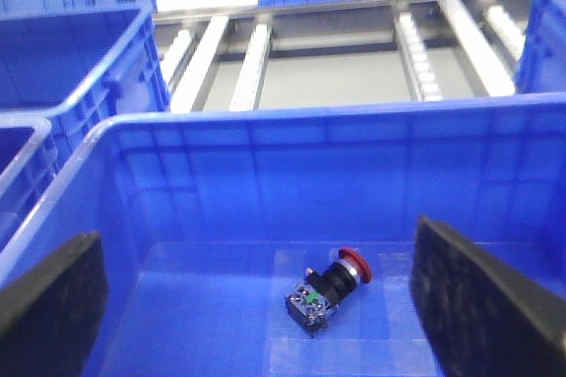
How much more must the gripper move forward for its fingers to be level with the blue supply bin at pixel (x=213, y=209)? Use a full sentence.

For the fingertips to be even with the blue supply bin at pixel (x=213, y=209), the arm must advance 34.0 cm.

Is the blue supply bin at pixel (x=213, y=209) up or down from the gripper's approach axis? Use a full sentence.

For pointing at the blue supply bin at pixel (x=213, y=209), the required vertical shift in gripper coordinates is down.

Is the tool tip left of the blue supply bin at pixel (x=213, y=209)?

No

